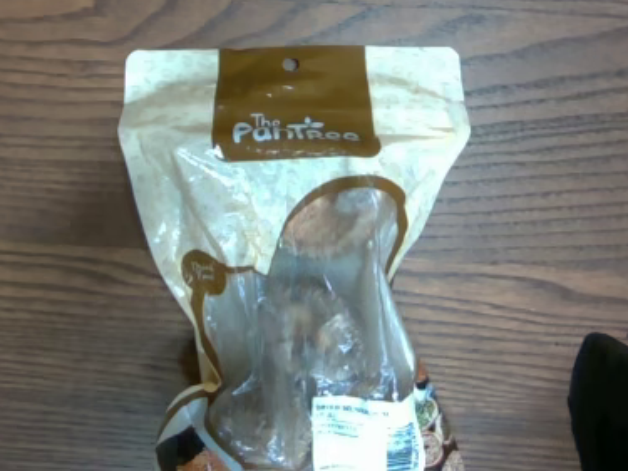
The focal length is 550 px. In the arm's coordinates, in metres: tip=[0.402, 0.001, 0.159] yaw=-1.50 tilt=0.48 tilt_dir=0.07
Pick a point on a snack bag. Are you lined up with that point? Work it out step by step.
Snack bag: at (293, 144)
Spot straight below the gripper: (256, 260)
Gap right in the picture ≈ 0.016 m
Gap up in the picture ≈ 0.049 m
Picture right, in the arm's axes = (cos(yaw), sin(yaw)) = (cos(-1.50), sin(-1.50)) = (0.071, -0.997)
Picture up, in the arm's axes = (-sin(yaw), cos(yaw)) = (0.997, 0.071)
Move = gap right * picture right + gap up * picture up = 0.016 * (0.071, -0.997) + 0.049 * (0.997, 0.071) = (0.050, -0.012) m
Goal = tip + move = (0.402, 0.001) + (0.050, -0.012) = (0.452, -0.011) m
Distance to move = sqrt(0.050^2 + (-0.012)^2) = 0.051 m
Lined up (within 0.02 m)? 0.051 >= 0.02, so no
